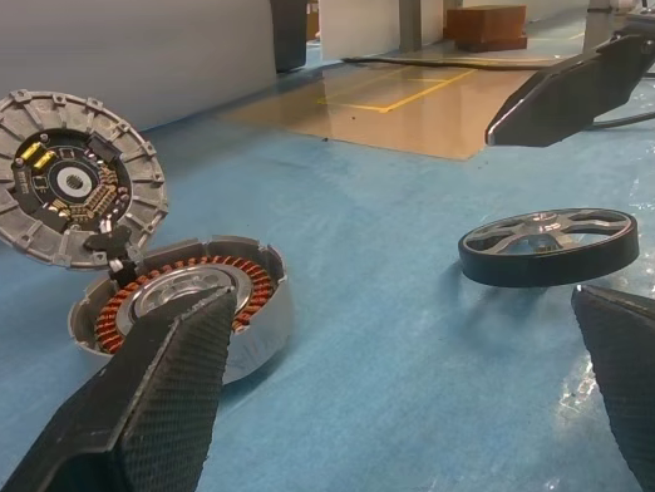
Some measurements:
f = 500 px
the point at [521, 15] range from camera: 33 in.
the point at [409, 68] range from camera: 32 in.
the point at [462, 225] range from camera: 12 in.
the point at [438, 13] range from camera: 37 in.
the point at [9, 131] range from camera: 9 in.
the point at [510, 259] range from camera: 9 in.
